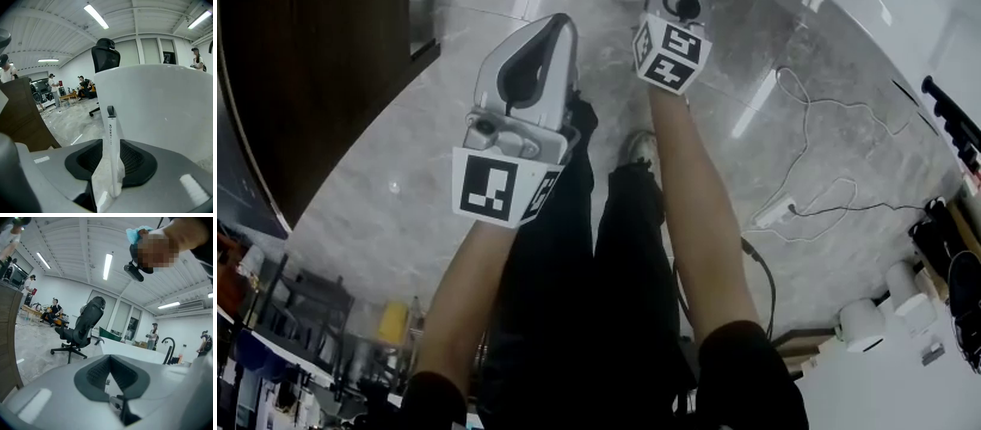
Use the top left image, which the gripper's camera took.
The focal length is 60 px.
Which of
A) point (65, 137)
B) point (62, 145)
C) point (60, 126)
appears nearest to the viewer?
point (62, 145)

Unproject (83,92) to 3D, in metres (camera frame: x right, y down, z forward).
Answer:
(-1.055, -0.664, 2.821)

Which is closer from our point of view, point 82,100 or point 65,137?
point 65,137

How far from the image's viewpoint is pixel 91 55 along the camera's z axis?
285.6 cm

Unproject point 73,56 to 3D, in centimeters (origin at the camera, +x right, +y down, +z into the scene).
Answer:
(-205.0, -302.2, 303.1)

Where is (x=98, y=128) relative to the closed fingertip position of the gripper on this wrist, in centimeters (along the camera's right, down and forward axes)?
(-11.0, 23.0, 69.1)

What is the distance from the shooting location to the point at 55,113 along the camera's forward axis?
1779mm

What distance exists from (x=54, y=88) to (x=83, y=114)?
7.218ft

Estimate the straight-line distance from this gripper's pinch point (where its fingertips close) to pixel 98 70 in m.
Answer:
0.786

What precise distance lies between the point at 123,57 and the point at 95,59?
8.794 ft

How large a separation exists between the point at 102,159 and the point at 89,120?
0.683m

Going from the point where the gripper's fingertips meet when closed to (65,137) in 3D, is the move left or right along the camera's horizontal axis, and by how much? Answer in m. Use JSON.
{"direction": "left", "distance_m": 0.544}

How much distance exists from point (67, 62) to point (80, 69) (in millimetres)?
1366

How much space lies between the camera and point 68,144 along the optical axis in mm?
605

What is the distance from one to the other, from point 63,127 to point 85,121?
16.30 inches

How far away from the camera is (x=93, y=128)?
811 millimetres

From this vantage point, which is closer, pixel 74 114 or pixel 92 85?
pixel 74 114

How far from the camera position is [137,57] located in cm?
222.3

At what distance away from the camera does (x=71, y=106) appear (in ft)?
7.091

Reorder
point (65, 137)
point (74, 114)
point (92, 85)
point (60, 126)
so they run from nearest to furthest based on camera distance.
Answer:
1. point (65, 137)
2. point (60, 126)
3. point (74, 114)
4. point (92, 85)

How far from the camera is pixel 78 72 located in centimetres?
354.9

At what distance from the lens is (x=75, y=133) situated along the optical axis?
2.513 feet

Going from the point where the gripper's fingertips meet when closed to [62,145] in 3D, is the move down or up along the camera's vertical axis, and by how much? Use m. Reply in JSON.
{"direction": "down", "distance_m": 0.396}

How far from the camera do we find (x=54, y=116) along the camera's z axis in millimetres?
1534

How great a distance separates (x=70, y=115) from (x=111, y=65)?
1.316 meters

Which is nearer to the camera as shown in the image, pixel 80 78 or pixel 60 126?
pixel 60 126

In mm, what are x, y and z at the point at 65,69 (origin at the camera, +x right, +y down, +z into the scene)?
(-2952, -2667, 3781)
